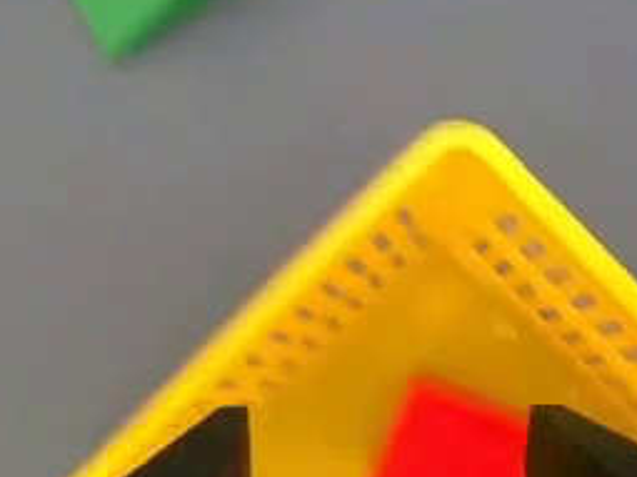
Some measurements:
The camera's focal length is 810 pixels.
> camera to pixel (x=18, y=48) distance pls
I'd say 0.218 meters.
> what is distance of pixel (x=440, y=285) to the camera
Depth: 0.197 meters.
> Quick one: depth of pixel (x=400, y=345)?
Maybe 0.198 meters.
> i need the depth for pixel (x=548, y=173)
About 0.197 meters from the camera.
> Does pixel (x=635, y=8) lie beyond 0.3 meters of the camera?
No
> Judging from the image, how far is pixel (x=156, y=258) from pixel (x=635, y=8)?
Approximately 0.133 meters.
